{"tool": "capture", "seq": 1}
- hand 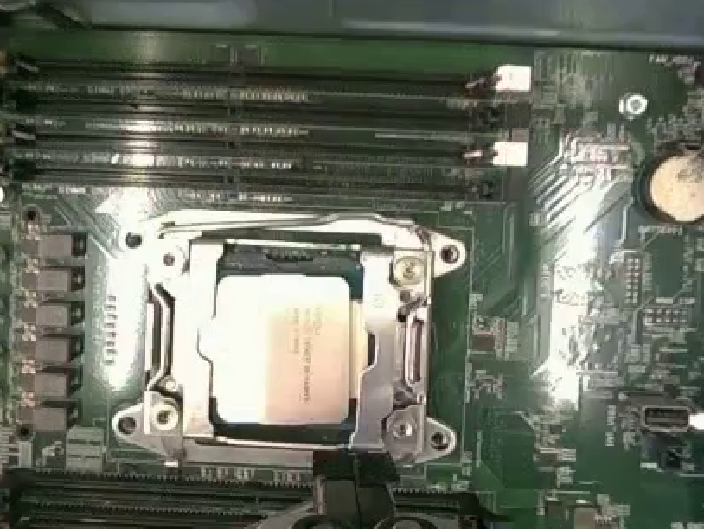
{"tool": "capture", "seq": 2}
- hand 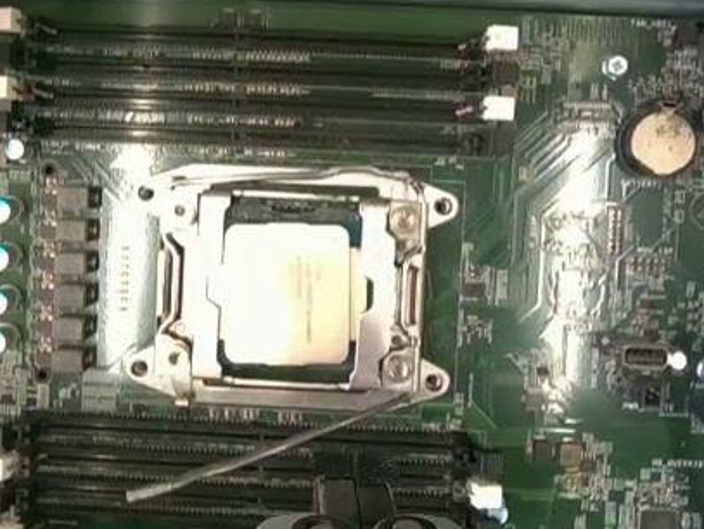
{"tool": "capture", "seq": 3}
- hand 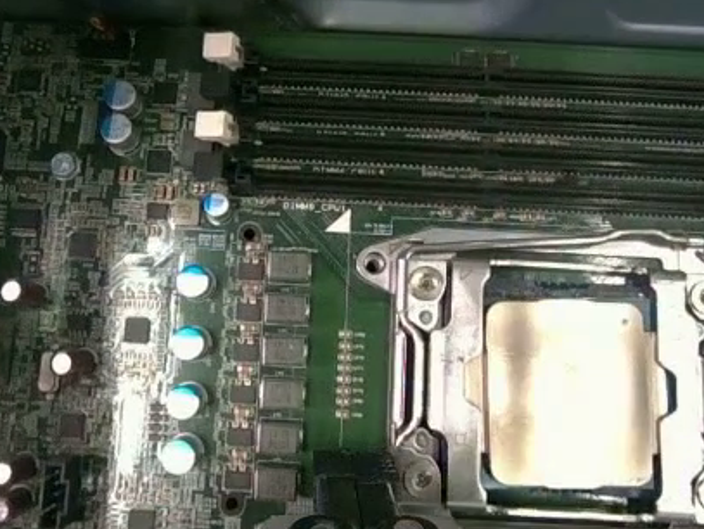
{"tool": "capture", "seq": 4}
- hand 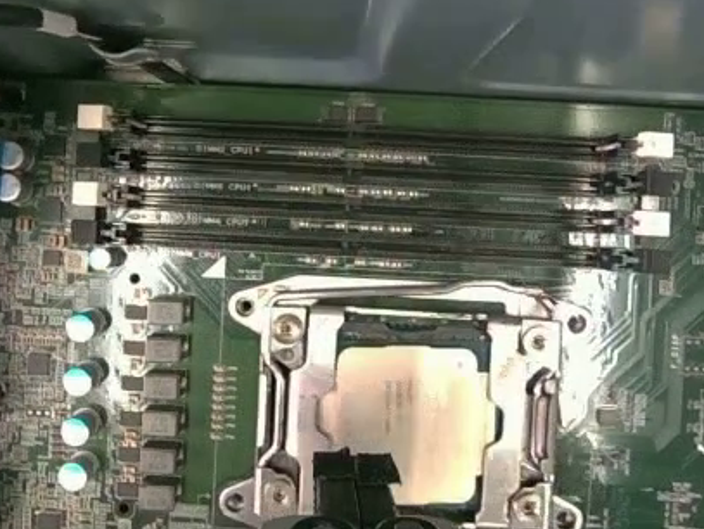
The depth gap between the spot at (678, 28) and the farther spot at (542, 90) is 0.059 m.
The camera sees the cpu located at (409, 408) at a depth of 0.195 m.
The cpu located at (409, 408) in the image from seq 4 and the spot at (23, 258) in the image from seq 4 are 0.120 m apart.
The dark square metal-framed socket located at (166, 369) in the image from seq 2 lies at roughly 0.219 m from the camera.
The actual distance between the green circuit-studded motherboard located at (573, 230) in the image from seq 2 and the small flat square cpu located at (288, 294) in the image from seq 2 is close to 0.095 m.
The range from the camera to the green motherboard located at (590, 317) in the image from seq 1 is 0.214 m.
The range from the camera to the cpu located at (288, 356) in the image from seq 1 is 0.203 m.
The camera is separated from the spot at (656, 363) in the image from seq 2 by 0.218 m.
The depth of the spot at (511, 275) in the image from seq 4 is 0.201 m.
